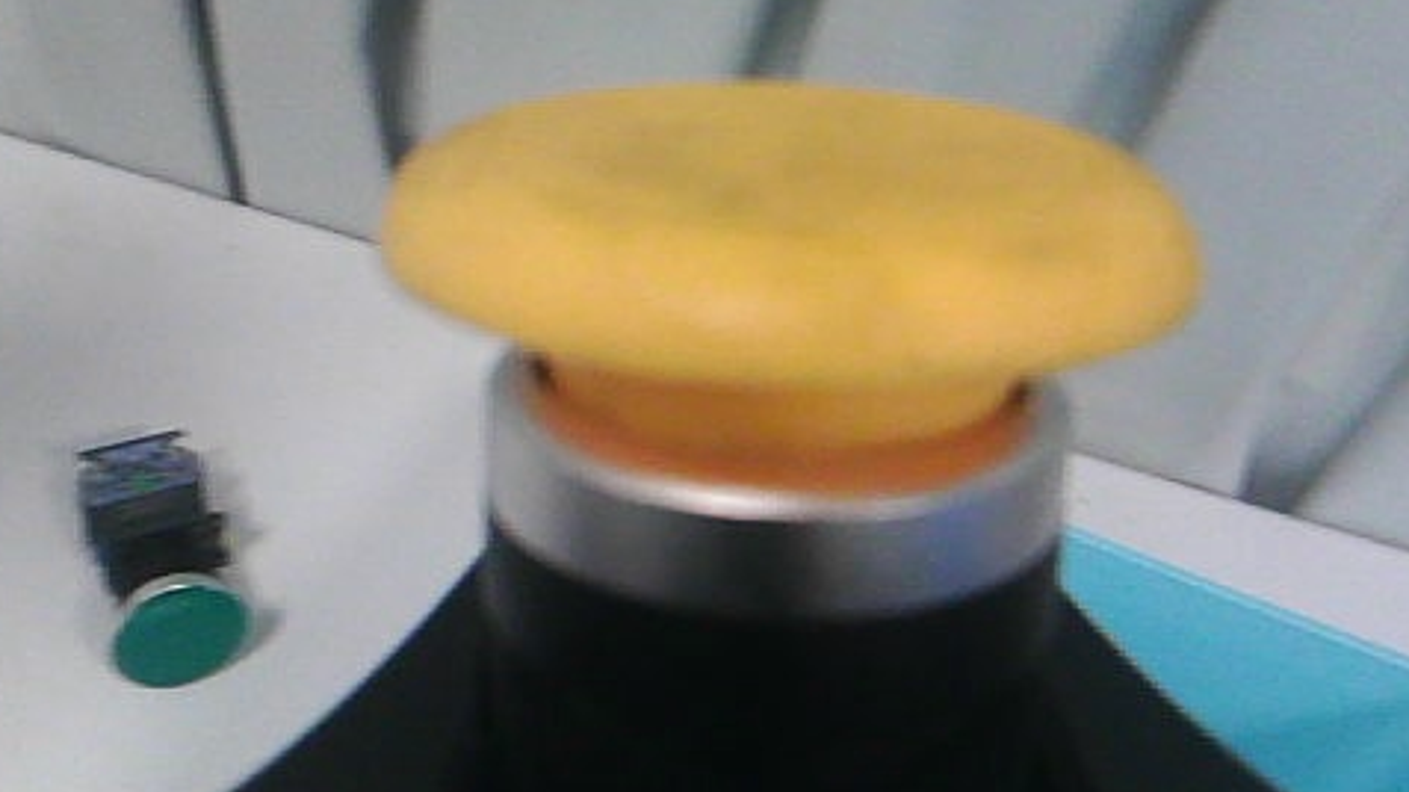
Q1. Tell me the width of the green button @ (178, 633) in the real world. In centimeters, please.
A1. Something like 3.6 cm.

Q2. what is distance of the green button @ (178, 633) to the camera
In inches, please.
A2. It's about 17.0 in away.

